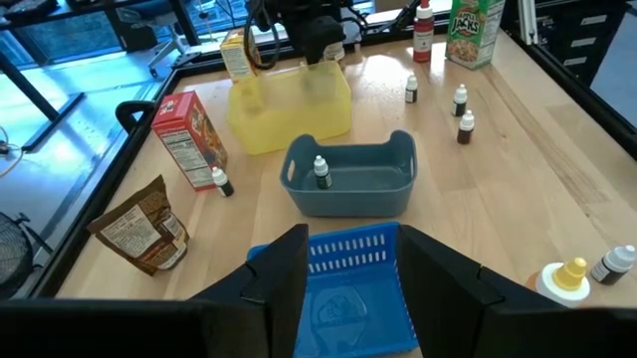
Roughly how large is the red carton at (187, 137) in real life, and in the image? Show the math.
Real size ~ 13.6 cm
Edges: (167, 97), (213, 187)
Size in pixels = sqrt((213 - 167)**2 + (187 - 97)**2) = 101 px
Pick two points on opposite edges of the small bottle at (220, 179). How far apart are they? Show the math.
Real size ~ 4.7 cm
Edges: (213, 167), (229, 196)
Size in pixels = sqrt((229 - 213)**2 + (196 - 167)**2) = 33 px
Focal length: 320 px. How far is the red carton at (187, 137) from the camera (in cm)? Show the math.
Depth = focal length * real size / size in pixels = 320 * 13.6 / 101 = 43.1 cm
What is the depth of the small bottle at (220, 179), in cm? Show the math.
Depth = focal length * real size / size in pixels = 320 * 4.7 / 33 = 45.6 cm
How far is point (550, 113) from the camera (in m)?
0.461
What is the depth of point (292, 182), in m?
0.400
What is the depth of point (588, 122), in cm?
43.8
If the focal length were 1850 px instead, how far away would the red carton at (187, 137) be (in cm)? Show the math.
Depth = focal length * real size / size in pixels = 1850 * 13.6 / 101 = 249.1 cm
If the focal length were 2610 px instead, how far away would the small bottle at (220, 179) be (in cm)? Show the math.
Depth = focal length * real size / size in pixels = 2610 * 4.7 / 33 = 371.7 cm
